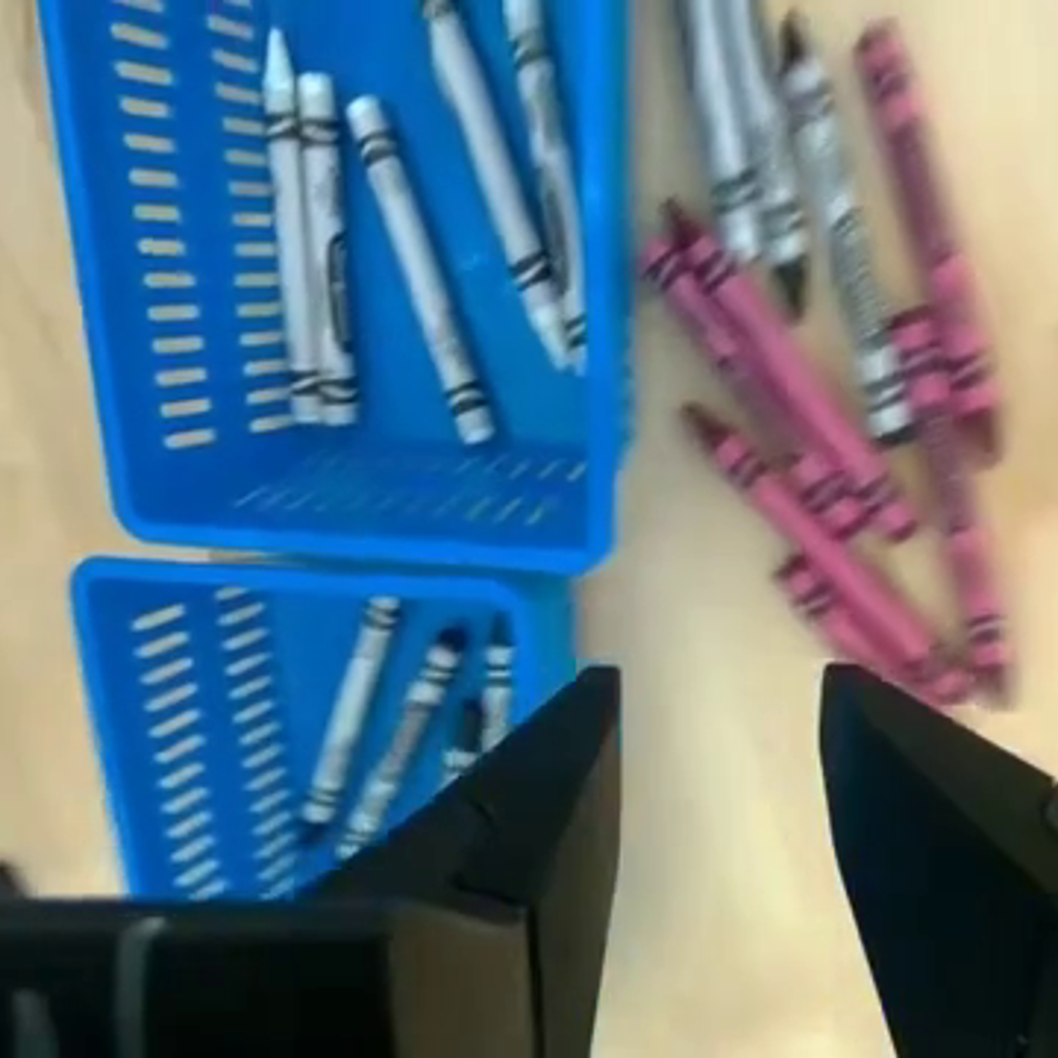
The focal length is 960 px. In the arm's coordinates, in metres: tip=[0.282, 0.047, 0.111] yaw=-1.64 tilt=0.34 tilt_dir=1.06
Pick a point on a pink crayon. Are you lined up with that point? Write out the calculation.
Pink crayon: at (736, 292)
Going straight down, the gripper lands at: (838, 516)
Gap right in the picture ~ -0.023 m
Gap up in the picture ~ 0.048 m
Picture right, in the arm's axes = (cos(yaw), sin(yaw)) = (cos(-1.64), sin(-1.64)) = (-0.069, -0.998)
Picture up, in the arm's axes = (-sin(yaw), cos(yaw)) = (0.998, -0.069)
Move = gap right * picture right + gap up * picture up = -0.023 * (-0.069, -0.998) + 0.048 * (0.998, -0.069) = (0.049, 0.020) m
New position = tip + move = (0.282, 0.047) + (0.049, 0.020) = (0.331, 0.067) m
Length of the move = sqrt(0.049**2 + 0.020**2) = 0.053 m
Lined up (within 0.02 m)? 0.053 >= 0.02, so no
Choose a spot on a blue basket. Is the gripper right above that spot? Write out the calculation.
Blue basket: at (230, 480)
Going straight down, the gripper lands at: (838, 516)
Gap right in the picture ~ -0.136 m
Gap up in the picture ~ 0.007 m
Picture right, in the arm's axes = (cos(yaw), sin(yaw)) = (cos(-1.64), sin(-1.64)) = (-0.069, -0.998)
Picture up, in the arm's axes = (-sin(yaw), cos(yaw)) = (0.998, -0.069)
Move = gap right * picture right + gap up * picture up = -0.136 * (-0.069, -0.998) + 0.007 * (0.998, -0.069) = (0.016, 0.135) m
New position = tip + move = (0.282, 0.047) + (0.016, 0.135) = (0.298, 0.182) m
Length of the move = sqrt(0.016**2 + 0.135**2) = 0.136 m
Lined up (within 0.02 m)? 0.136 >= 0.02, so no
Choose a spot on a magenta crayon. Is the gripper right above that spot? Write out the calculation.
Magenta crayon: at (877, 606)
Going straight down, the gripper lands at: (838, 516)
Gap right in the picture ~ 0.010 m
Gap up in the picture ~ -0.020 m
Picture right, in the arm's axes = (cos(yaw), sin(yaw)) = (cos(-1.64), sin(-1.64)) = (-0.069, -0.998)
Picture up, in the arm's axes = (-sin(yaw), cos(yaw)) = (0.998, -0.069)
Move = gap right * picture right + gap up * picture up = 0.010 * (-0.069, -0.998) + (-0.020) * (0.998, -0.069) = (-0.021, -0.009) m
New position = tip + move = (0.282, 0.047) + (-0.021, -0.009) = (0.261, 0.038) m
Length of the move = sqrt((-0.021)**2 + (-0.009)**2) = 0.023 m
Lined up (within 0.02 m)? 0.023 >= 0.02, so no
